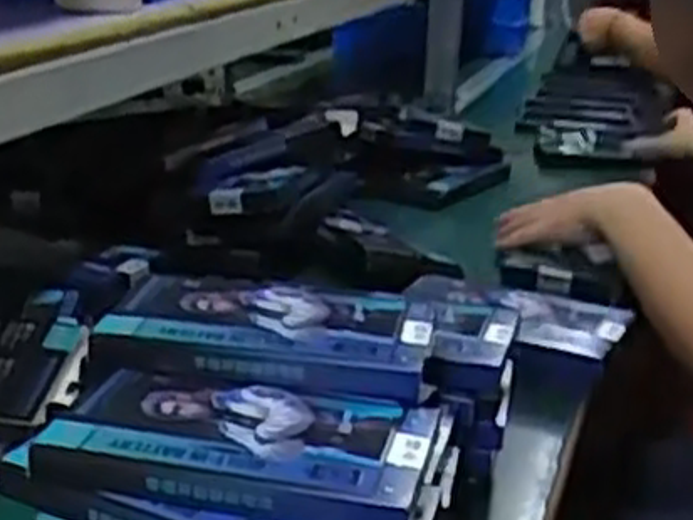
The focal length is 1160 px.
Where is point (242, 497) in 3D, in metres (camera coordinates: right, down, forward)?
(-0.042, 0.097, 0.469)

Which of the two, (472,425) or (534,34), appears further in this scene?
(534,34)

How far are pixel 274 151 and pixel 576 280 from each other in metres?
0.283

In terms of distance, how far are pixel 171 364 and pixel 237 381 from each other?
0.036 metres

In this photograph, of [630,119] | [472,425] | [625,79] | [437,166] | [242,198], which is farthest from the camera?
[625,79]

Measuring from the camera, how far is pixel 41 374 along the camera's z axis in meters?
0.726

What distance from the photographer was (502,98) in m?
1.758

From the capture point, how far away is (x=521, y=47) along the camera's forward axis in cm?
225.8

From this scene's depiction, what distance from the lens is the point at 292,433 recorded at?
50.3 cm

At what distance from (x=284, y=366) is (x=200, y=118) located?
654mm

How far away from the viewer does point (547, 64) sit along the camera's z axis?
6.280 feet

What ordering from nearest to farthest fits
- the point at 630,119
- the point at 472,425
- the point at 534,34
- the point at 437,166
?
the point at 472,425 → the point at 437,166 → the point at 630,119 → the point at 534,34

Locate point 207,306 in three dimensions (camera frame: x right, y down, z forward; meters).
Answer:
(-0.073, 0.024, 0.605)

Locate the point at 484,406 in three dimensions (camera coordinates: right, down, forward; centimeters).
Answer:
(7.8, 8.3, 66.0)

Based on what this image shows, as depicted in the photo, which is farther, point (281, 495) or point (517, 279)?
point (517, 279)

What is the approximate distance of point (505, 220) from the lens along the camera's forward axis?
105.9cm

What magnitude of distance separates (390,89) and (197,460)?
1.589 meters

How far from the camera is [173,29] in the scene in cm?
84.3

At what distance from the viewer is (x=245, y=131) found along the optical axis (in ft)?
3.665

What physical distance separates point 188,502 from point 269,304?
157mm

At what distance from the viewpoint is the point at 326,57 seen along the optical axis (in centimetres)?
180.0

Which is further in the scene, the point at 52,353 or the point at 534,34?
the point at 534,34
